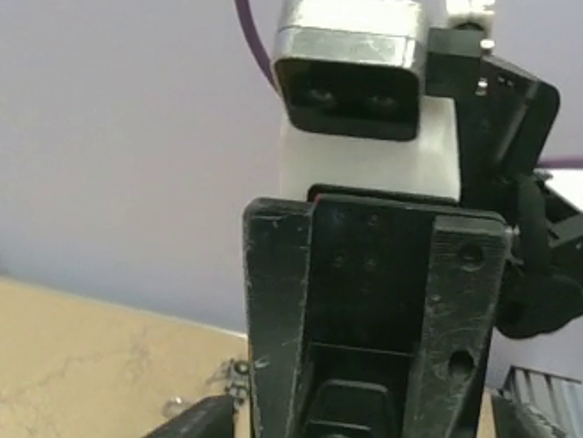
Does pixel (392, 369) appear closer to the camera than pixel (85, 213) in this picture? Write 1 for yes and 0 for no.
1
Where along the depth axis is pixel (553, 94), counting from the camera (millimeters)? Number only.
292
What's the depth of pixel (160, 144) in this frame (millimeters)? Number only.
828
What is the distance between the camera and pixel (57, 70) (millimeters)? Number only.
818
